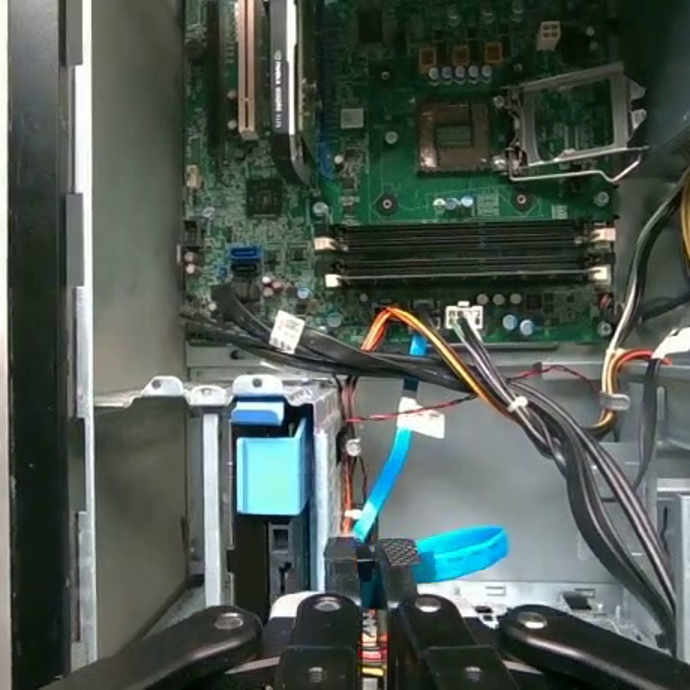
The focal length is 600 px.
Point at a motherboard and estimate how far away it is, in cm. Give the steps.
Position in the image: (408, 135)
Opposite edges: (186, 153), (637, 158)
Span in pixels = sqrt((637 - 186)^2 + (158 - 153)^2) = 451 px
Actual span ≈ 25.2 cm
Depth = focal length * actual span / span in pixels = 600 * 25.2 / 451 = 33.5 cm
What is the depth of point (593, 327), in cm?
32.8
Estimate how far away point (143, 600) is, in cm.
28.8
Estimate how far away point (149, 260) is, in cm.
31.3
